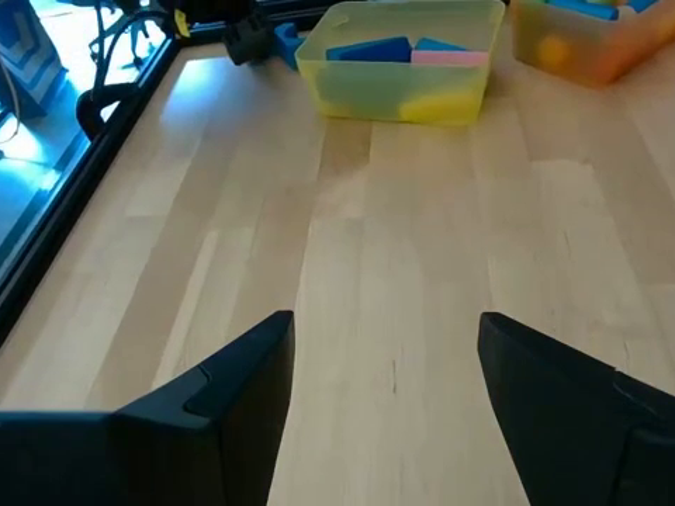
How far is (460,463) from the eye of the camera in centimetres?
24.9

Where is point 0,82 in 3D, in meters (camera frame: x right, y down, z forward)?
(-1.766, -0.896, 2.358)

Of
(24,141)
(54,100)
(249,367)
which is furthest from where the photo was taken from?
(54,100)

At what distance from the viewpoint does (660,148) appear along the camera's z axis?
37.3 centimetres

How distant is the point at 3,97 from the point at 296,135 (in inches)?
106.60

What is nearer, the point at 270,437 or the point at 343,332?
the point at 270,437

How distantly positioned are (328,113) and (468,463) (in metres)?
0.355

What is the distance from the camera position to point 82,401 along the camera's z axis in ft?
1.028

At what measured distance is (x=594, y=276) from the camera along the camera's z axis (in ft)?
1.013

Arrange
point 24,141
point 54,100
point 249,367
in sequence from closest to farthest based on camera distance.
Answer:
1. point 249,367
2. point 24,141
3. point 54,100

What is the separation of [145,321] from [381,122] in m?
0.288

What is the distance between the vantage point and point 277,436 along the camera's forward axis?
0.091 meters

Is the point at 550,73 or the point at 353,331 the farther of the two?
the point at 550,73

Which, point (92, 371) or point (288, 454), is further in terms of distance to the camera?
point (92, 371)

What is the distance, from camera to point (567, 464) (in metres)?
0.071

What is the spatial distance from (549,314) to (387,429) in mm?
130

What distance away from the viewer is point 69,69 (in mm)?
2761

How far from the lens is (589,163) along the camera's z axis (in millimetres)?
375

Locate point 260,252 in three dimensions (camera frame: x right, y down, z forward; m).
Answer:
(-0.063, -0.001, 0.375)

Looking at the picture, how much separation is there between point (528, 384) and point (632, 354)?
23.9cm

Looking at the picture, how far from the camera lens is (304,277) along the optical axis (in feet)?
1.148

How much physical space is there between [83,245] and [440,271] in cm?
32.2

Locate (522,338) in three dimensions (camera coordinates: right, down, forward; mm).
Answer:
(36, 17, 88)
